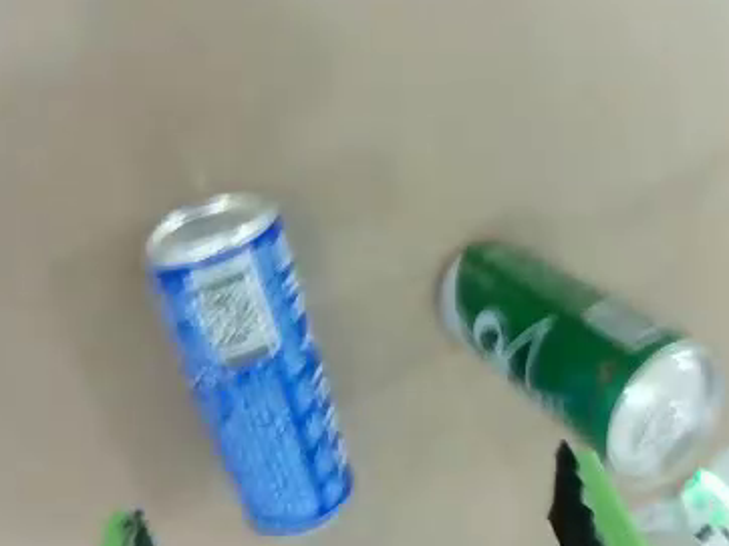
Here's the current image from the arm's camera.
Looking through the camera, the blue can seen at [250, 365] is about 10.5 in away.
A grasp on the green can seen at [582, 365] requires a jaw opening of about 1.9 in.
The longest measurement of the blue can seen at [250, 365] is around 5.6 in.
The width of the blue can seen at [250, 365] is 2.0 in.
